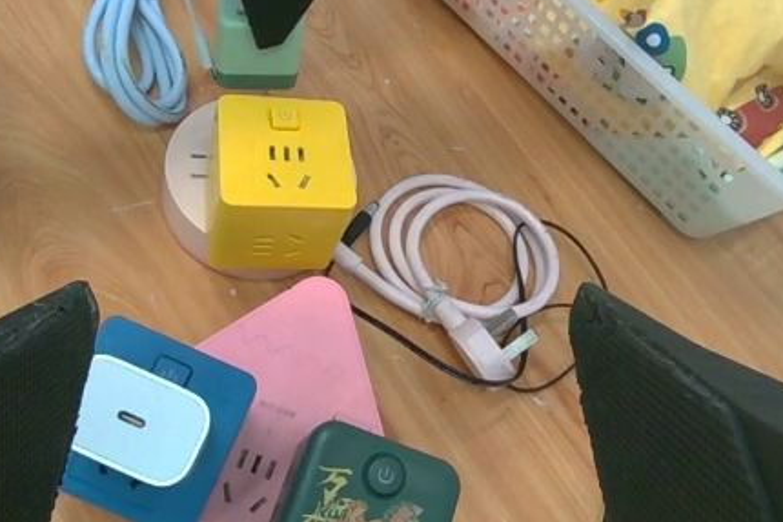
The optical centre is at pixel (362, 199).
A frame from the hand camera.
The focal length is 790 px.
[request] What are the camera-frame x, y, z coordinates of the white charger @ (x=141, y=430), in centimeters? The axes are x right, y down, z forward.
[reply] (-6.3, 6.6, 22.3)
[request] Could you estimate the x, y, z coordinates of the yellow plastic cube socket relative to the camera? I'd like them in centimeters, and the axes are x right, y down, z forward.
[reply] (-3.5, -1.3, 33.9)
